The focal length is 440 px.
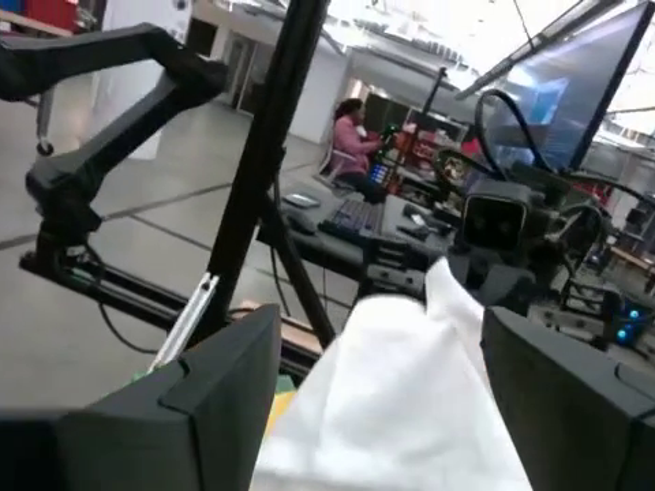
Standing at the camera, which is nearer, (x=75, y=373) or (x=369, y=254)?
(x=369, y=254)

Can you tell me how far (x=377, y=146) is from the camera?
171.46 inches

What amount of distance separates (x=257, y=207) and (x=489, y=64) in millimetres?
5027

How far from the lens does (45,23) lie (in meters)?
2.93

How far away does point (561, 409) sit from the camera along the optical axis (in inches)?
2.87

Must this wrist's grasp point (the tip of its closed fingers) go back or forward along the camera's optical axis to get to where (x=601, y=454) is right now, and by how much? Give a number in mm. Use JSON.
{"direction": "back", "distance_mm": 45}

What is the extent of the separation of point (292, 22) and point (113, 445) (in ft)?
1.74

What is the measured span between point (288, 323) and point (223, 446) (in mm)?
705

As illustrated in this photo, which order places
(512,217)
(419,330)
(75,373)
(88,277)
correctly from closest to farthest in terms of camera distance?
(419,330) < (512,217) < (88,277) < (75,373)

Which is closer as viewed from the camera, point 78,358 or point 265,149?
point 265,149

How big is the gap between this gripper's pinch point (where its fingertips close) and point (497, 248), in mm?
260

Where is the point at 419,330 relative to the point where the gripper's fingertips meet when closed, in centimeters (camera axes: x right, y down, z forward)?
(3.7, 2.8, 13.6)

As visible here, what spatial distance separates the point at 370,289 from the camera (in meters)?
0.36

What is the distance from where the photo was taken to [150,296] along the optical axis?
2.252 ft

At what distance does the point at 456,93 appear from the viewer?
4997 mm

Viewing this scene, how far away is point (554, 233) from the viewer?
34.3 centimetres

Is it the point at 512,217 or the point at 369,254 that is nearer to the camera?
the point at 512,217

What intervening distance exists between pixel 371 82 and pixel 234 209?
514.2 centimetres

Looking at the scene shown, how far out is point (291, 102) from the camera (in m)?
0.53

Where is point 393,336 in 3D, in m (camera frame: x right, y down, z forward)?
(0.037, 0.050, 0.244)

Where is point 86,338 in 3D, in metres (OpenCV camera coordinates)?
(-1.081, 0.420, 2.019)

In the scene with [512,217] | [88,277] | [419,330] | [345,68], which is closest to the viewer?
[419,330]

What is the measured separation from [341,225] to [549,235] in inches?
34.05

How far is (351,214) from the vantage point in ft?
4.43

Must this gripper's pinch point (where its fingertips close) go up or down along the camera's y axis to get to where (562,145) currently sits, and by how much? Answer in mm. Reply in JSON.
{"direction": "up", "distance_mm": 210}

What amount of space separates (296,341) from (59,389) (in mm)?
1443

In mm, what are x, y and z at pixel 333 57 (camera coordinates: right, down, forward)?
(78, -2246, 5321)
